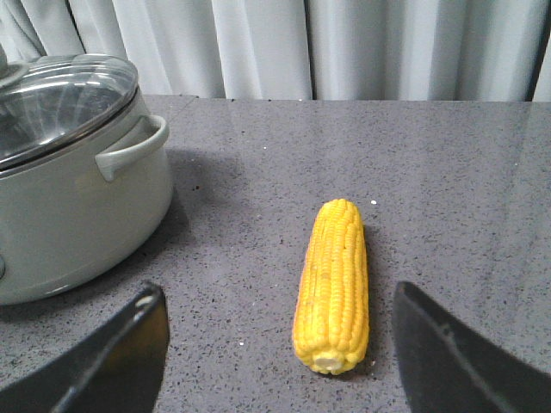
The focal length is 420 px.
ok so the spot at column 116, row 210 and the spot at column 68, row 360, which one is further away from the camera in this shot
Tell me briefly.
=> The spot at column 116, row 210 lies farther out.
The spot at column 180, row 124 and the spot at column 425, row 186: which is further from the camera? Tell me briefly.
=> The spot at column 180, row 124 lies farther out.
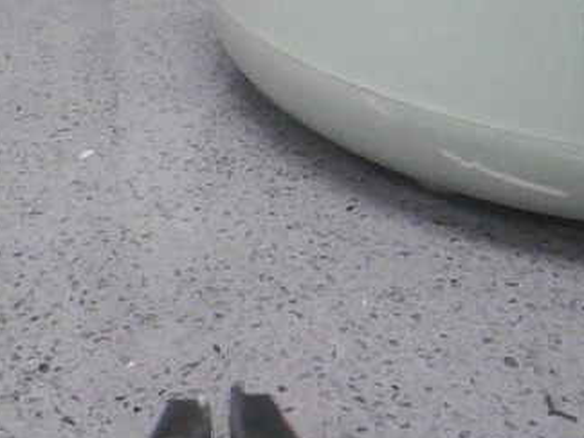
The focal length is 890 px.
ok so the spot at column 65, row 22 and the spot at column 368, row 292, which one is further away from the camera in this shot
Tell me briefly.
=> The spot at column 65, row 22 lies farther out.
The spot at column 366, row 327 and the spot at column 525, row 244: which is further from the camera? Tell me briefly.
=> The spot at column 525, row 244 lies farther out.
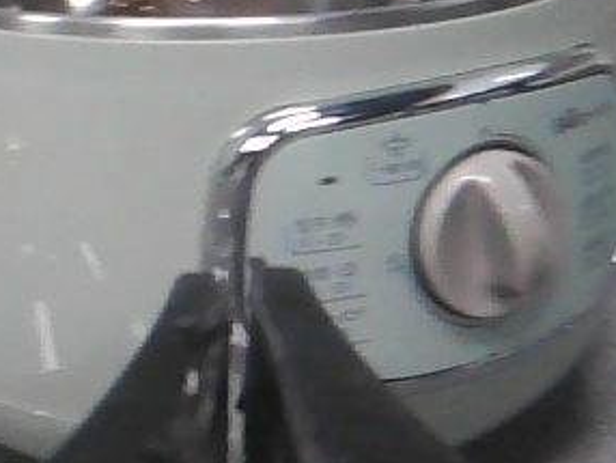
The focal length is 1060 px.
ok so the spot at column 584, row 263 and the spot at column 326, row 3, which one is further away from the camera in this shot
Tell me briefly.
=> The spot at column 326, row 3 lies farther out.
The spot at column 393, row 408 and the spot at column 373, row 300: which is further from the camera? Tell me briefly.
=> The spot at column 373, row 300 lies farther out.
